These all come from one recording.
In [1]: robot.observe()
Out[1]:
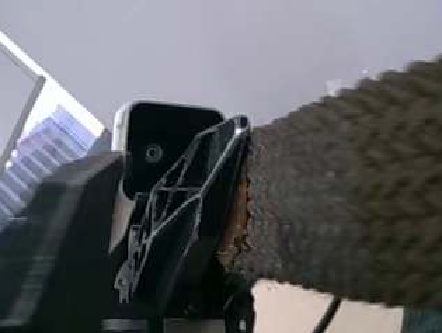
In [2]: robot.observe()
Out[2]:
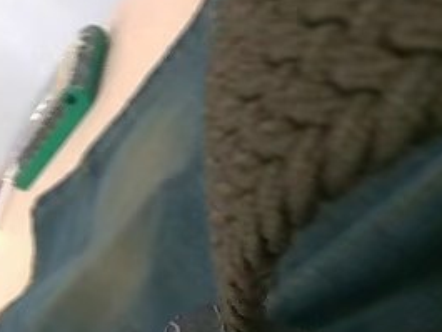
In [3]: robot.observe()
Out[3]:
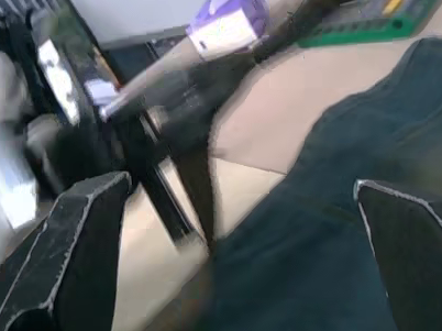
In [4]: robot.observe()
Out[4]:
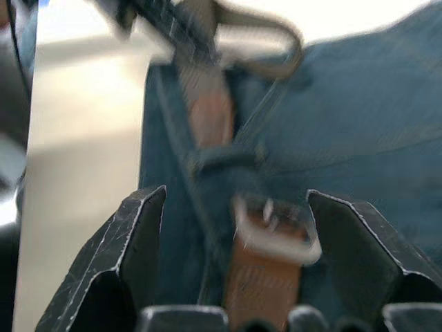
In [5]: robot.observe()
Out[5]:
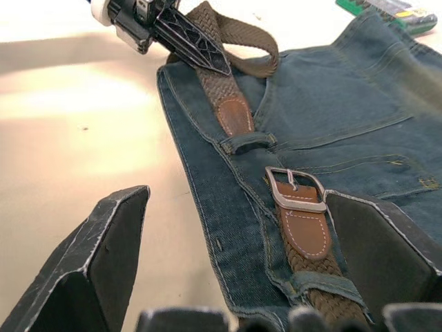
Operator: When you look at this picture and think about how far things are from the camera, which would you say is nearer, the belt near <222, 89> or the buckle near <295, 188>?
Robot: the buckle
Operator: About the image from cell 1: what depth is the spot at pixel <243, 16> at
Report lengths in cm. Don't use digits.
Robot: one hundred nineteen centimetres
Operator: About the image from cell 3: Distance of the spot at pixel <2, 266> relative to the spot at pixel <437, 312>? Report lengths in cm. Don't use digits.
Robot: seven centimetres
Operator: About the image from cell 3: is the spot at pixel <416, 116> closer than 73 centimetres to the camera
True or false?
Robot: true
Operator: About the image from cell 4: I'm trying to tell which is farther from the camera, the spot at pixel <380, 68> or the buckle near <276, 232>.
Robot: the spot at pixel <380, 68>
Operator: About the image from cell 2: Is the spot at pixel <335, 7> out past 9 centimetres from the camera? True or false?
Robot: false
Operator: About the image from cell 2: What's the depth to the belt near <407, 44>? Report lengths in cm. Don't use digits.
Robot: seven centimetres
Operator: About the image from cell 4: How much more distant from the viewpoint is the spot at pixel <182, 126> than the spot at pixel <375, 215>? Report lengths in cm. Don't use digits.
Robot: thirteen centimetres
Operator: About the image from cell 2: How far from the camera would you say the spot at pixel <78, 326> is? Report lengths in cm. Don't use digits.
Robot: thirty centimetres
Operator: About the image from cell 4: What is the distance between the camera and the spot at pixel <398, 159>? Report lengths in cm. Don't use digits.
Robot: seventeen centimetres
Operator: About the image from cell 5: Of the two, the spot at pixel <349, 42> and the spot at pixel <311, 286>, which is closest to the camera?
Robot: the spot at pixel <311, 286>
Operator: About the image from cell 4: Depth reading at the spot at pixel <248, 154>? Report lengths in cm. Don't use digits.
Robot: nineteen centimetres
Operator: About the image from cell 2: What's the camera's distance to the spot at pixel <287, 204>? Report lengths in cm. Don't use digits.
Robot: seven centimetres
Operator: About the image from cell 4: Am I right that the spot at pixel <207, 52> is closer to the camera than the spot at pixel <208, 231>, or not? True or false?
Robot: false
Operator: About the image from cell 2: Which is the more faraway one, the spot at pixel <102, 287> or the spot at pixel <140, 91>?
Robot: the spot at pixel <140, 91>
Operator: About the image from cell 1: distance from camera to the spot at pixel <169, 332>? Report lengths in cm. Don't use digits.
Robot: nineteen centimetres
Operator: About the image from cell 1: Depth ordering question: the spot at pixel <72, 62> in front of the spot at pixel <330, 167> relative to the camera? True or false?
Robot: false
